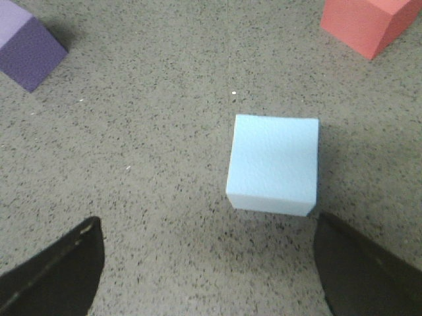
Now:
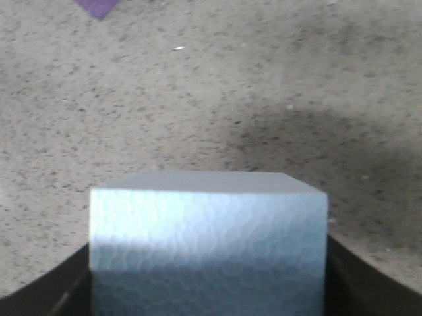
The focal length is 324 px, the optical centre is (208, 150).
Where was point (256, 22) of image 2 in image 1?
[126, 79]
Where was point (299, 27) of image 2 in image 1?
[151, 78]
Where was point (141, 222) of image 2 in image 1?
moved
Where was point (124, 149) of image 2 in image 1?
[41, 170]
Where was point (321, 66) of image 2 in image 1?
[166, 97]
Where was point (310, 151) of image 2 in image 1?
[165, 148]
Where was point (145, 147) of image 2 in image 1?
[55, 165]
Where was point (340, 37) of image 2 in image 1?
[176, 80]
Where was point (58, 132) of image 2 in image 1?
out of view
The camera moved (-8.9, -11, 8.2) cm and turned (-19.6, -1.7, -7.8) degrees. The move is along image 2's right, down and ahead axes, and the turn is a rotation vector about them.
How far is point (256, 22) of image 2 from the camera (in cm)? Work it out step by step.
In image 1: (126, 79)
Lens distortion: small
With the camera's turn undone = (126, 79) rotated by (19.6, 1.7, 7.8) degrees = (144, -63)
Disparity in x = 144 - 256 = -112 px
Pixels from centre = 144 - 208 = -64 px
Depth = (focal length * move right - pixels from centre * move ahead) / disparity = (324 * (-8.9) - (-64) * 8.2) / (-112) = (-2883.6 - (-524.8)) / (-112) = -2358.8 / (-112) = 21.1 cm
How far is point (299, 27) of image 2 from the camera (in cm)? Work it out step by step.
In image 1: (151, 78)
Lens distortion: small
With the camera's turn undone = (151, 78) rotated by (19.6, 1.7, 7.8) degrees = (173, -61)
Disparity in x = 173 - 299 = -126 px
Pixels from centre = 173 - 208 = -35 px
Depth = (focal length * move right - pixels from centre * move ahead) / disparity = (324 * (-8.9) - (-35) * 8.2) / (-126) = (-2883.6 - (-287)) / (-126) = -2596.6 / (-126) = 20.6 cm
